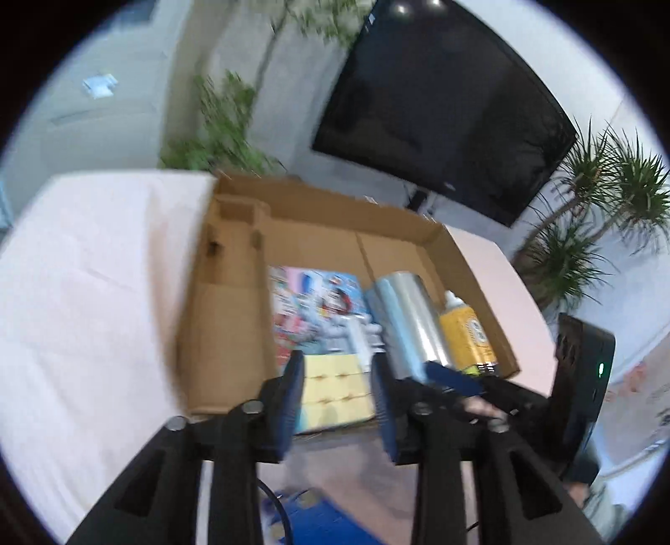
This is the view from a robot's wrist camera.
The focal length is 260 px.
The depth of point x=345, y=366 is 196 mm.
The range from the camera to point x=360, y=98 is 628 mm.
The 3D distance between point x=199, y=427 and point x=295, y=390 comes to 41 mm.
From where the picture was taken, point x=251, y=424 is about 68 mm away.
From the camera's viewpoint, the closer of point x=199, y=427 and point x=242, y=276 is point x=199, y=427.
